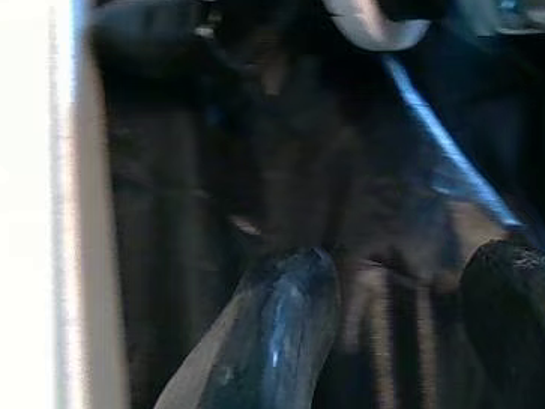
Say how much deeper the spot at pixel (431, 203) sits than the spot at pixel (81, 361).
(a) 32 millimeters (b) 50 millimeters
a
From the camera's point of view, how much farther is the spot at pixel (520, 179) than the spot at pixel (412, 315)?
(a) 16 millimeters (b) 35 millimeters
b
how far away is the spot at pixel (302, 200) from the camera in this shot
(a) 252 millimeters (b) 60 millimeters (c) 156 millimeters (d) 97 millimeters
c
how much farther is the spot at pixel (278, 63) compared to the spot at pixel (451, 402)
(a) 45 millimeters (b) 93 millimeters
a
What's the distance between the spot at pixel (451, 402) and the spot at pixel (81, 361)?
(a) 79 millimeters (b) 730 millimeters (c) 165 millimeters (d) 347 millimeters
a
